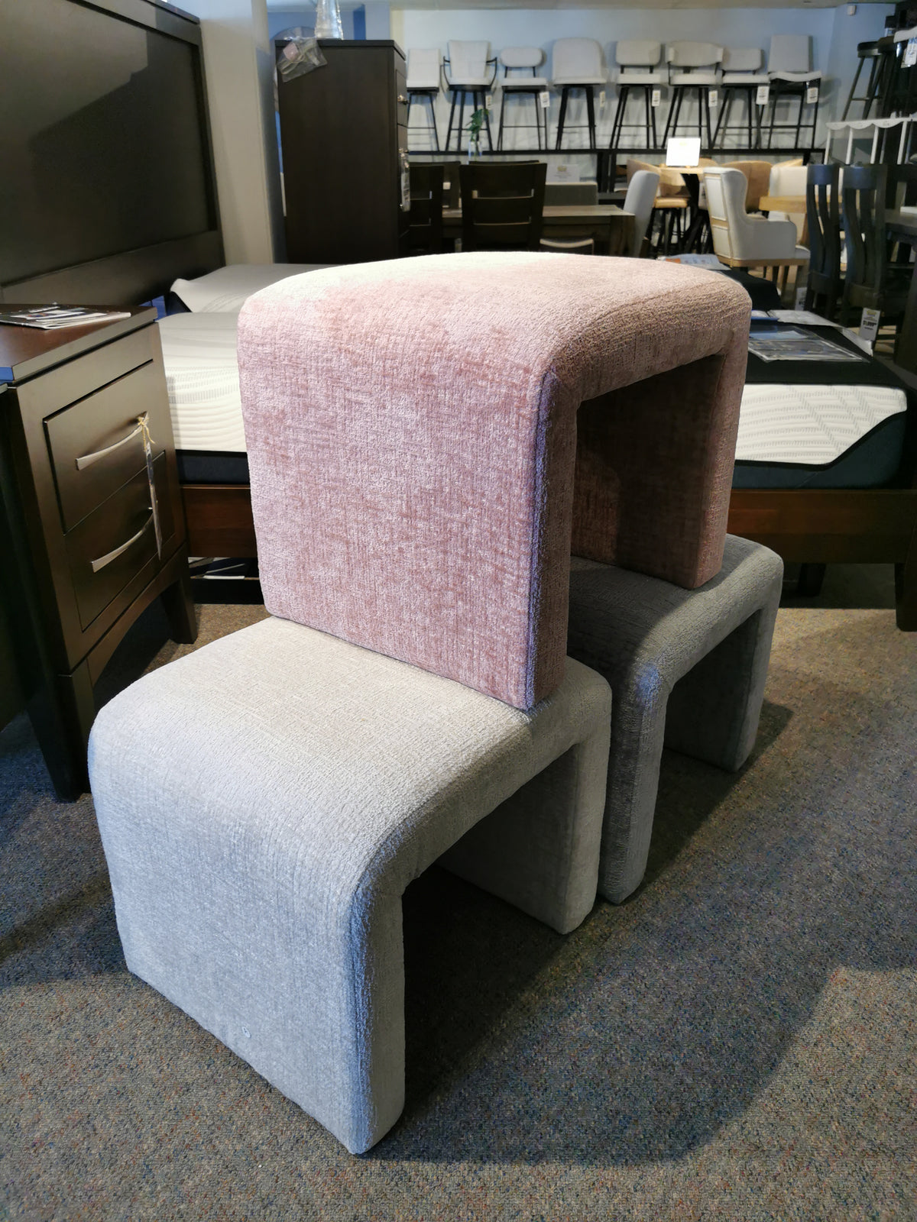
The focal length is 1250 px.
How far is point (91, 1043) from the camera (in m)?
1.44
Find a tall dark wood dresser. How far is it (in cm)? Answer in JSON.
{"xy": [348, 154], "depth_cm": 410.7}
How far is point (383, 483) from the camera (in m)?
1.37
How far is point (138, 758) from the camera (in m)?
1.33
